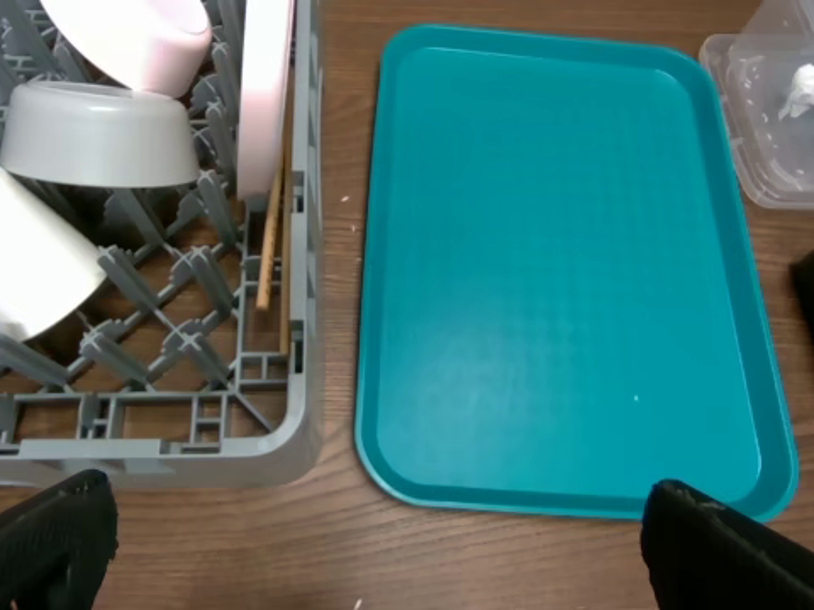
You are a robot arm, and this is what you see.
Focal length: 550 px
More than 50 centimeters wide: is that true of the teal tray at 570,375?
no
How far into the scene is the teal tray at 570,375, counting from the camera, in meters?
0.397 meters
